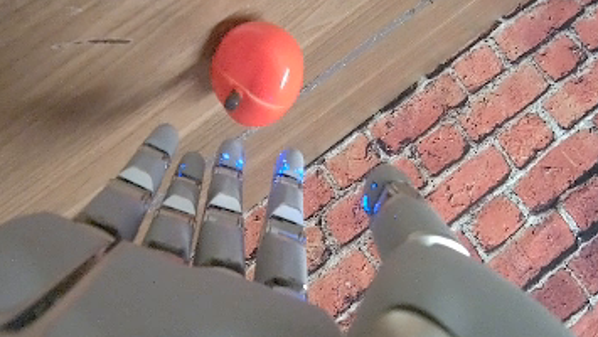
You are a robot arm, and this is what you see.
What's the range from the camera to the orange-red ball at 258,63? (in centimetres) Leave out the unit.
21.0
Before I pick it up, is the orange-red ball at 258,63 wider than 8 cm?
no
